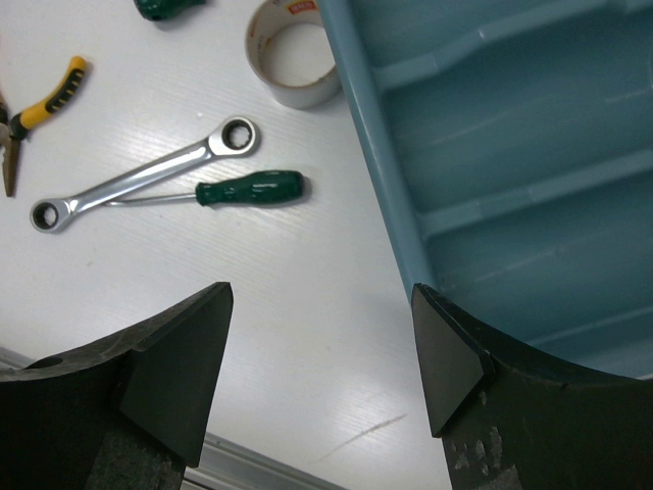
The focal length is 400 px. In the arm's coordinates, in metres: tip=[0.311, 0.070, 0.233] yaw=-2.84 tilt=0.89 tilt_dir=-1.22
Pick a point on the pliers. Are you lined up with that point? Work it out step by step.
Pliers: at (14, 130)
Going straight down, the gripper lands at: (344, 266)
Offset right in the image ≈ -0.311 m
Offset up in the image ≈ 0.128 m
Image right, in the arm's axes = (cos(yaw), sin(yaw)) = (cos(-2.84), sin(-2.84)) = (-0.955, -0.297)
Image up, in the arm's axes = (-sin(yaw), cos(yaw)) = (0.297, -0.955)
Move = offset right × image right + offset up × image up = -0.311 × (-0.955, -0.297) + 0.128 × (0.297, -0.955) = (0.335, -0.030) m
New position = tip + move = (0.311, 0.070) + (0.335, -0.030) = (0.646, 0.040) m
Length of the move = √(0.335² + (-0.030)²) = 0.336 m
Lined up (within 0.02 m)? 0.336 ≥ 0.02, so no
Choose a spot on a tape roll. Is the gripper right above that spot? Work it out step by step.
Tape roll: at (275, 15)
Going straight down, the gripper lands at: (344, 266)
Offset right in the image ≈ -0.059 m
Offset up in the image ≈ 0.217 m
Image right, in the arm's axes = (cos(yaw), sin(yaw)) = (cos(-2.84), sin(-2.84)) = (-0.955, -0.297)
Image up, in the arm's axes = (-sin(yaw), cos(yaw)) = (0.297, -0.955)
Move = offset right × image right + offset up × image up = -0.059 × (-0.955, -0.297) + 0.217 × (0.297, -0.955) = (0.121, -0.190) m
New position = tip + move = (0.311, 0.070) + (0.121, -0.190) = (0.432, -0.120) m
Length of the move = √(0.121² + (-0.190)²) = 0.225 m
Lined up (within 0.02 m)? 0.225 ≥ 0.02, so no
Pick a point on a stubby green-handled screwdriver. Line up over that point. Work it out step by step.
Stubby green-handled screwdriver: at (268, 186)
Going straight down, the gripper lands at: (344, 266)
Offset right in the image ≈ -0.065 m
Offset up in the image ≈ 0.070 m
Image right, in the arm's axes = (cos(yaw), sin(yaw)) = (cos(-2.84), sin(-2.84)) = (-0.955, -0.297)
Image up, in the arm's axes = (-sin(yaw), cos(yaw)) = (0.297, -0.955)
Move = offset right × image right + offset up × image up = -0.065 × (-0.955, -0.297) + 0.070 × (0.297, -0.955) = (0.083, -0.048) m
New position = tip + move = (0.311, 0.070) + (0.083, -0.048) = (0.394, 0.022) m
Length of the move = √(0.083² + (-0.048)²) = 0.096 m
Lined up to begin with (within 0.02 m)? 0.096 ≥ 0.02, so no
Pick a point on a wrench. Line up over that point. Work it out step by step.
Wrench: at (51, 214)
Going straight down, the gripper lands at: (344, 266)
Offset right in the image ≈ -0.284 m
Offset up in the image ≈ 0.049 m
Image right, in the arm's axes = (cos(yaw), sin(yaw)) = (cos(-2.84), sin(-2.84)) = (-0.955, -0.297)
Image up, in the arm's axes = (-sin(yaw), cos(yaw)) = (0.297, -0.955)
Move = offset right × image right + offset up × image up = -0.284 × (-0.955, -0.297) + 0.049 × (0.297, -0.955) = (0.286, 0.038) m
New position = tip + move = (0.311, 0.070) + (0.286, 0.038) = (0.597, 0.108) m
Length of the move = √(0.286² + 0.038²) = 0.289 m
Lined up to begin with (within 0.02 m)? 0.289 ≥ 0.02, so no
